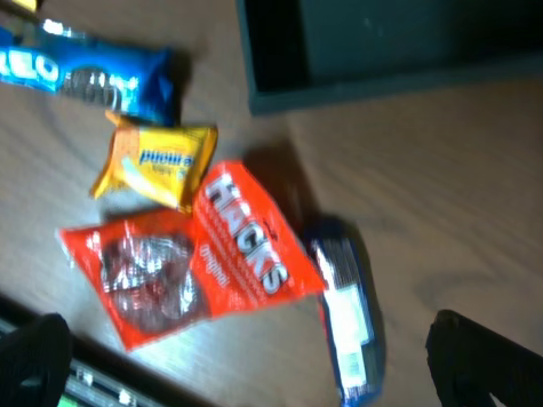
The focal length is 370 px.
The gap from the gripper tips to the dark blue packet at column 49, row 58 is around 0.226 metres.
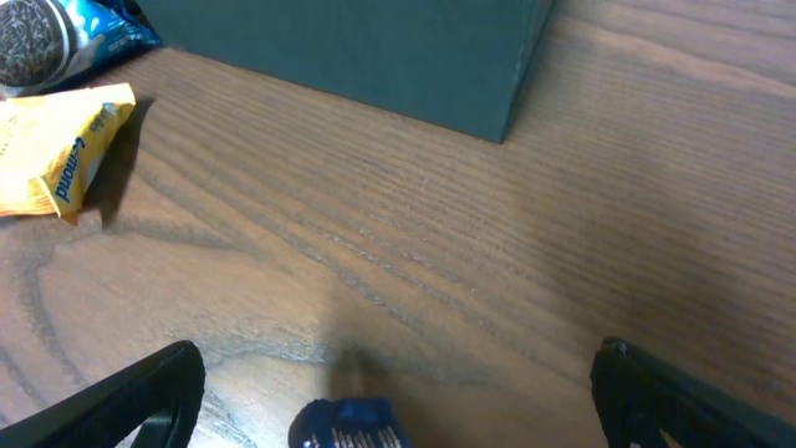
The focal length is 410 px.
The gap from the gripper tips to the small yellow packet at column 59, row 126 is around 0.185 metres.
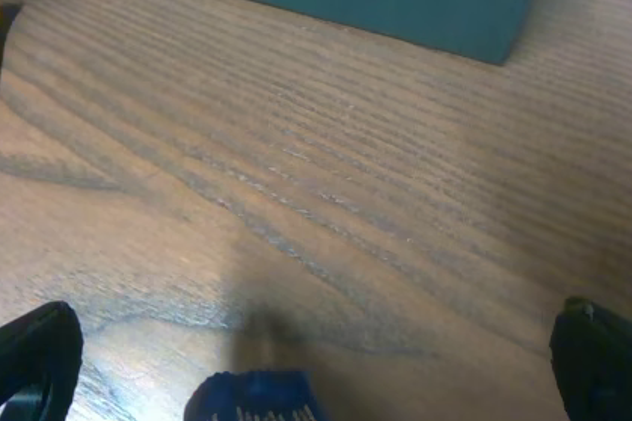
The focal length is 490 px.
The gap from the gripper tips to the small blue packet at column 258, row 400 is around 0.036 metres.
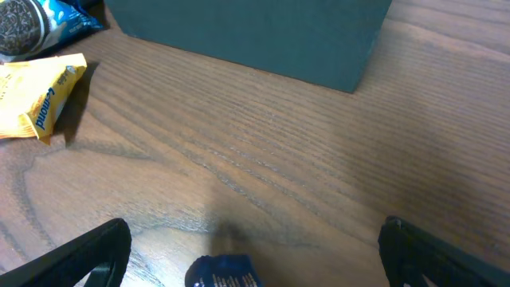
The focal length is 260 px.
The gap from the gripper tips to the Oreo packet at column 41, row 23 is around 0.235 metres.
